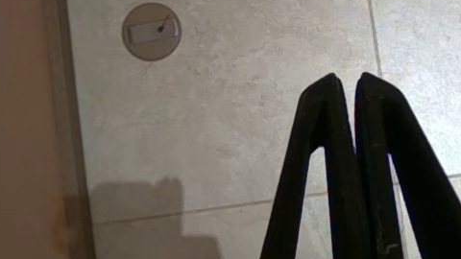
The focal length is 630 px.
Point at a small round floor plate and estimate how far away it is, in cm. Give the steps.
Pixel: (150, 26)
Edge pixels: (122, 32), (181, 32)
Span in pixels = 181 - 122 = 59 px
Real span ≈ 5.8 cm
Distance = focal length · real span / span in pixels = 630 · 5.8 / 59 = 61.9 cm
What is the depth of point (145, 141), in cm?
62.4
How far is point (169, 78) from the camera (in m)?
0.628
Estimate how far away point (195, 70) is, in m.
0.629
